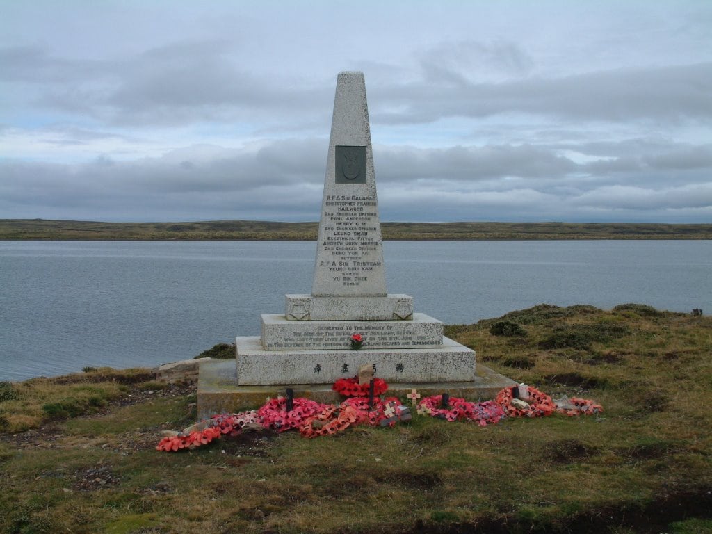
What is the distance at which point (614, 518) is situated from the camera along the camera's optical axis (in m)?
5.38

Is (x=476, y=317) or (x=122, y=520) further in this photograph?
(x=476, y=317)

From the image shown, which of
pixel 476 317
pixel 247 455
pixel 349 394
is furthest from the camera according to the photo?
pixel 476 317

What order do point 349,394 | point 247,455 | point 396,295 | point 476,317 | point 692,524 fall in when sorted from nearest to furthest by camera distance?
point 692,524
point 247,455
point 349,394
point 396,295
point 476,317

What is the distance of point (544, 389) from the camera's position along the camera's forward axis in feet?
33.8

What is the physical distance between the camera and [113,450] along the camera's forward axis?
300 inches

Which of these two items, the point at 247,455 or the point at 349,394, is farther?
the point at 349,394

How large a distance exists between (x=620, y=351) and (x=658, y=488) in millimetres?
7107

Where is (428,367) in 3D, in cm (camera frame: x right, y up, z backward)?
(102, -141, -951)

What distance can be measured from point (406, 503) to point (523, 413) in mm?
3187

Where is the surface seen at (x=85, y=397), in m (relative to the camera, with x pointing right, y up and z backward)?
(-4.11, -1.98, -10.31)

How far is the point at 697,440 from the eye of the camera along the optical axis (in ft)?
23.0

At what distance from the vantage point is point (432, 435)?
757cm

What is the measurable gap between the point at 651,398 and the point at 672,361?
259 cm

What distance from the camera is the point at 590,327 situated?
1502 cm

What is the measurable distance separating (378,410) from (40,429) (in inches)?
175

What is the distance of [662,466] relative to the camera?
6.40 meters

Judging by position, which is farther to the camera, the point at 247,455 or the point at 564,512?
the point at 247,455

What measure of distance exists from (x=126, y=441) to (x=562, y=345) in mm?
8965

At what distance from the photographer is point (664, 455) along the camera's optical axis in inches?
264

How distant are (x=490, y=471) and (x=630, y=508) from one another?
1.34m

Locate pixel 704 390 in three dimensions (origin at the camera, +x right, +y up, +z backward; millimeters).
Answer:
(4725, -1676, -9227)

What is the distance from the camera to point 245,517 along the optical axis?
5.46m
